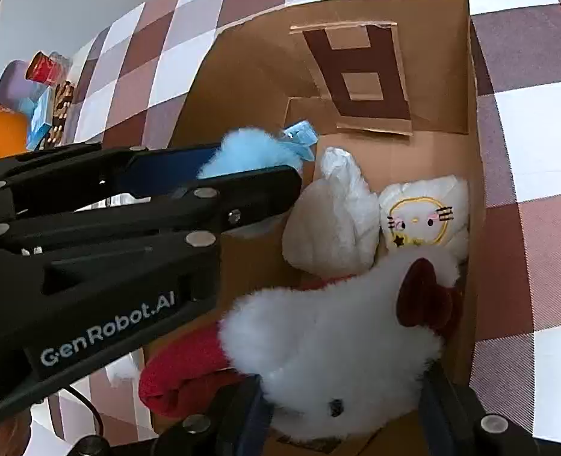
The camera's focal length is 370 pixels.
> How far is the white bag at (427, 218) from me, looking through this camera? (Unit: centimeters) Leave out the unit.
23.1
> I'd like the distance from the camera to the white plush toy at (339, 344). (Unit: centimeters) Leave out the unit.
9.6
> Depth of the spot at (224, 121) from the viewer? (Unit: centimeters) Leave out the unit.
23.9
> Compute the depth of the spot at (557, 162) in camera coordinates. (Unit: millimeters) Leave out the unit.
222
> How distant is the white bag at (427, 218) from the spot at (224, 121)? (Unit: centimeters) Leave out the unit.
15.0
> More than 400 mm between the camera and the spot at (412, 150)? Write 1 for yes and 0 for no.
0
